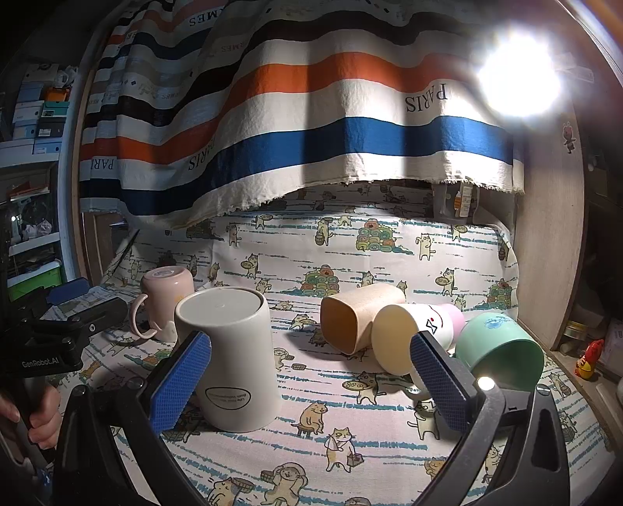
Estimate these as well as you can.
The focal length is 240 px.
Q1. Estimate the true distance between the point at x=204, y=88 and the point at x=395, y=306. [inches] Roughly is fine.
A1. Close to 23 in.

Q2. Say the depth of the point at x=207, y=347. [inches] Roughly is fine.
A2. That's 4 in.

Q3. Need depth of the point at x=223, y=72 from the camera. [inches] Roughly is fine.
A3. Somewhere near 15 in.

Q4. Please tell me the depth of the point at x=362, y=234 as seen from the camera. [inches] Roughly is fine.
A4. Around 17 in.

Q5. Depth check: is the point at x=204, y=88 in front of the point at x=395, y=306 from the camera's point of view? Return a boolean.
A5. False

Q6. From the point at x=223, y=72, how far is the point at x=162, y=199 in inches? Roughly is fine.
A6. 13 in

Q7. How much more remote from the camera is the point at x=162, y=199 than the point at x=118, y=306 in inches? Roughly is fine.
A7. Around 13 in, I think.

